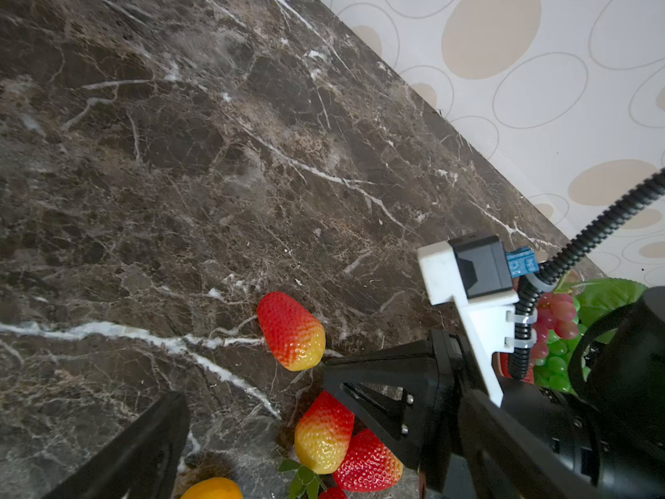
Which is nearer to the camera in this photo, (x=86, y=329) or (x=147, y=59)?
(x=86, y=329)

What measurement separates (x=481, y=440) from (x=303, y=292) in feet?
0.575

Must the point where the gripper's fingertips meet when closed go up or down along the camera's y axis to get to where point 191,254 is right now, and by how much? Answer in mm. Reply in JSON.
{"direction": "up", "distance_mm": 47}

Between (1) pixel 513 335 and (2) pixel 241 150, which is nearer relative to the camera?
(1) pixel 513 335

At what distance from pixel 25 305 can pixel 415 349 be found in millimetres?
240

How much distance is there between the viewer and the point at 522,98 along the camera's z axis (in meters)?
0.405

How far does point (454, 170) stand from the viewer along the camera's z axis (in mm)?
416

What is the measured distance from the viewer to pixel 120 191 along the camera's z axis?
7.39 inches

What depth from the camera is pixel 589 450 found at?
15.8cm

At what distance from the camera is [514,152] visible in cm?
47.7

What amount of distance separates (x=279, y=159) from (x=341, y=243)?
0.096m

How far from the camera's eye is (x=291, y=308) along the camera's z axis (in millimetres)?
209

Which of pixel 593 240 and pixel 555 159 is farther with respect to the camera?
pixel 555 159

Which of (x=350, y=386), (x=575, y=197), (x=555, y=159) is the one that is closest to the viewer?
(x=350, y=386)

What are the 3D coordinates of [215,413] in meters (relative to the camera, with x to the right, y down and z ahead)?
(-0.081, 0.105, 0.189)

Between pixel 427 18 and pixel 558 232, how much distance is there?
0.456 m

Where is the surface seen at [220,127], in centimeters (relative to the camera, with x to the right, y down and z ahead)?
(-9.7, -9.8, 23.7)

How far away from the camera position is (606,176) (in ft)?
1.550

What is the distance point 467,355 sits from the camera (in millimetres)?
204

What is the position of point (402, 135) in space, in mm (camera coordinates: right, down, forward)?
(91, -140, 369)

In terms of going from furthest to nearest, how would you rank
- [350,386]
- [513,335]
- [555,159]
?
[555,159] > [350,386] > [513,335]

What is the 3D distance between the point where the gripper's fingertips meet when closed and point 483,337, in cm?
12.2

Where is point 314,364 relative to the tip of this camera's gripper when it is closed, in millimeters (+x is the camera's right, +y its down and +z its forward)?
(-9, 29, 114)

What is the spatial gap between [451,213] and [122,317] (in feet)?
1.234

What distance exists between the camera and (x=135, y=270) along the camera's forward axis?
7.18 inches

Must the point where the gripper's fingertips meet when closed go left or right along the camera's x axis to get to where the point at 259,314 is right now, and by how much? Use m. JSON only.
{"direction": "left", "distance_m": 0.052}

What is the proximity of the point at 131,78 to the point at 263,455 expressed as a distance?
28.1cm
